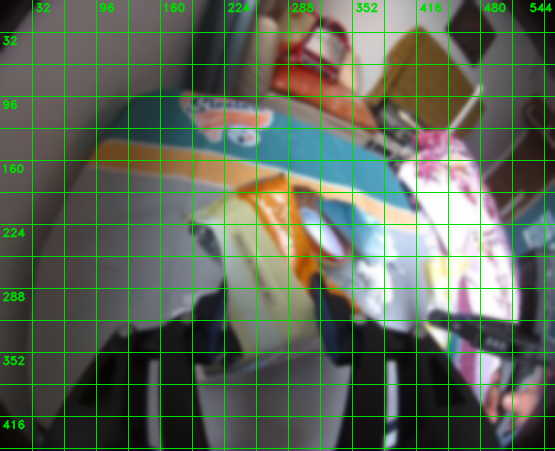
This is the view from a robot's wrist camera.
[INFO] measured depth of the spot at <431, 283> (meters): 0.16
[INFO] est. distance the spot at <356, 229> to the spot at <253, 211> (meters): 0.12
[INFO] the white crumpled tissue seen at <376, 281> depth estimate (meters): 0.22
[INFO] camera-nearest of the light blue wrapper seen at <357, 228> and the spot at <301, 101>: light blue wrapper seen at <357, 228>
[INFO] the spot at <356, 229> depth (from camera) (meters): 0.21
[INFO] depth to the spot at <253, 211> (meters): 0.13
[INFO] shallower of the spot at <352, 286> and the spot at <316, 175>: spot at <352, 286>
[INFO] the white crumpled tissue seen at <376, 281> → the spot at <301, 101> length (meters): 0.91
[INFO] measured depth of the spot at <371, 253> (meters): 0.23
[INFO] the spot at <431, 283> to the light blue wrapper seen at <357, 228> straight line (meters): 0.10
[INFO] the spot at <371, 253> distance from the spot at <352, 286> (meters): 0.05
